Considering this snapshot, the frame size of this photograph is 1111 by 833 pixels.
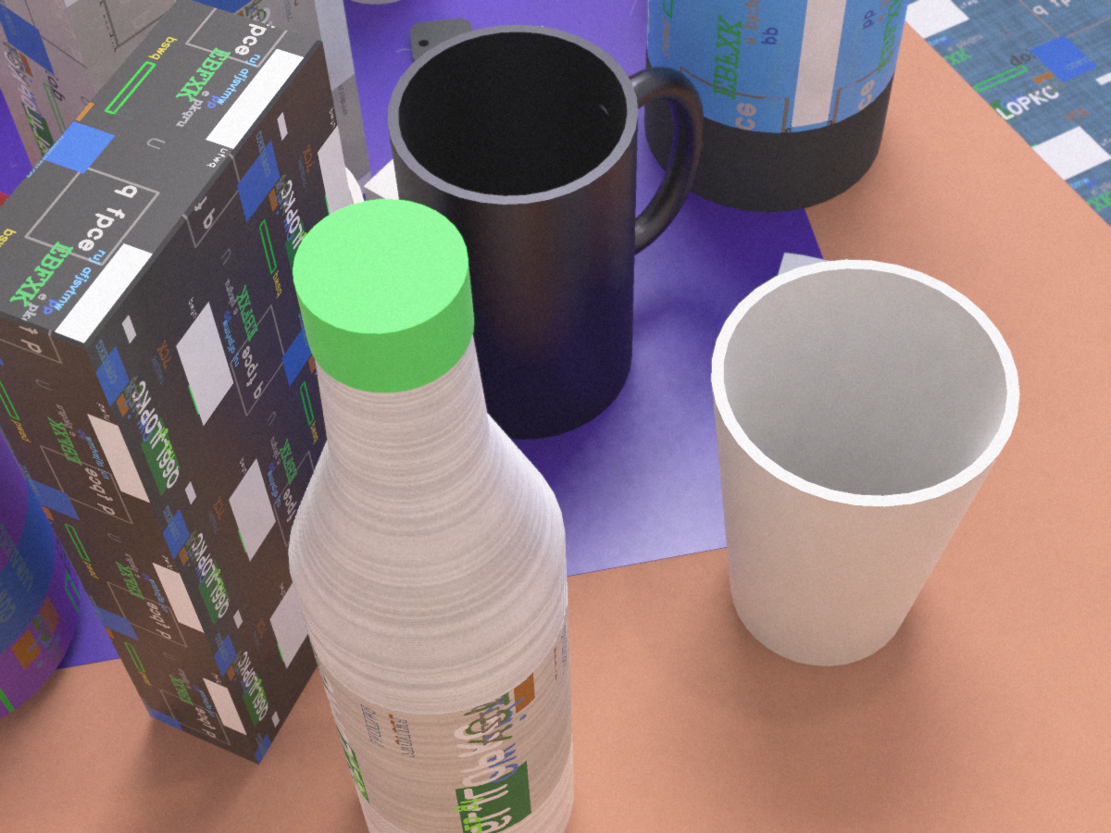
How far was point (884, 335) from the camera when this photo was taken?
1.508 ft

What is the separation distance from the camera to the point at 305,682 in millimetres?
494

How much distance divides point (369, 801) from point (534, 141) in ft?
0.699

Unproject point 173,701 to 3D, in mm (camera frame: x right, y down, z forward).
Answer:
(-107, 80, 470)

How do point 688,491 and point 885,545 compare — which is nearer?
point 885,545

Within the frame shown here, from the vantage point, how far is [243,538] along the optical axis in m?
0.418

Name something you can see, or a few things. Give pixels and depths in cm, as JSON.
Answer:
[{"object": "cup", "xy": [854, 423], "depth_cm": 48.9}, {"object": "box", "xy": [179, 359], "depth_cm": 35.6}]

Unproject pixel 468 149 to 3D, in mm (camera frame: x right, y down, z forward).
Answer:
(-27, -83, 525)

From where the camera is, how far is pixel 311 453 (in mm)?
440

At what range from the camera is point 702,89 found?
1.844ft

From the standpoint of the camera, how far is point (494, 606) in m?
0.344

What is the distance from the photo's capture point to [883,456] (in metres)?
0.493

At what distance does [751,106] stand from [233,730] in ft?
0.857

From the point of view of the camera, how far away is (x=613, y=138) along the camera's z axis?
19.78 inches

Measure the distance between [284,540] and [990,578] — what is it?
0.709 ft

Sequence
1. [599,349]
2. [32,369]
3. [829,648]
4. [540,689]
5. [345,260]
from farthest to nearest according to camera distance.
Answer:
[599,349] → [829,648] → [540,689] → [32,369] → [345,260]

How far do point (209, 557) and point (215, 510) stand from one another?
13mm

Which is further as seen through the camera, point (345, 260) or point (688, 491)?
point (688, 491)
